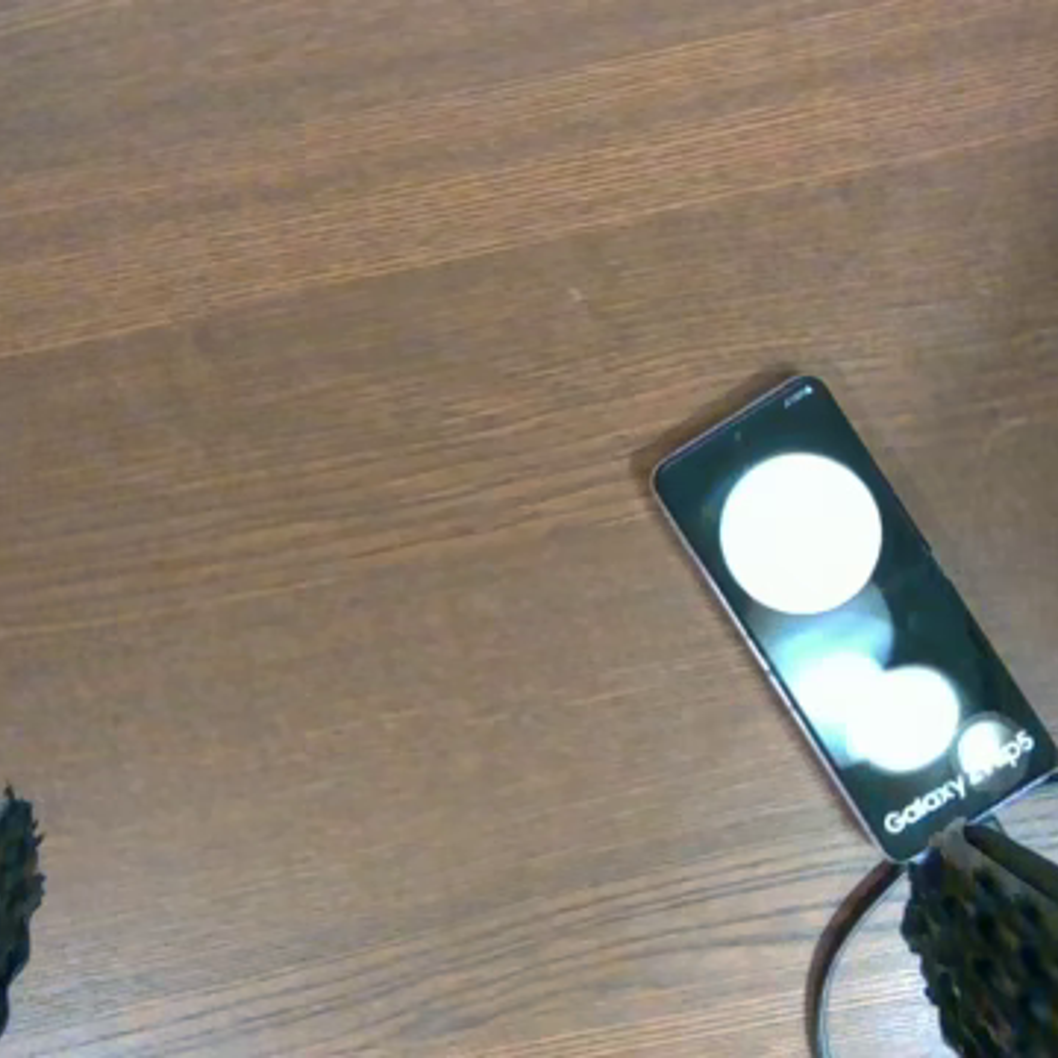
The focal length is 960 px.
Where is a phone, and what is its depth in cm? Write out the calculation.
Position in the image: (783, 509)
Edge pixels: (768, 672), (936, 564)
Span in the image = sqrt((936 - 768)^2 + (672 - 564)^2) = 200 px
Physical span: about 7.0 cm
Distance from the camera = focal length * physical span / span in the image = 960 * 7.0 / 200 = 33.6 cm
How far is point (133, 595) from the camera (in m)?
0.35
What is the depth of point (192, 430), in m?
0.35
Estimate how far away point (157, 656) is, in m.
0.35
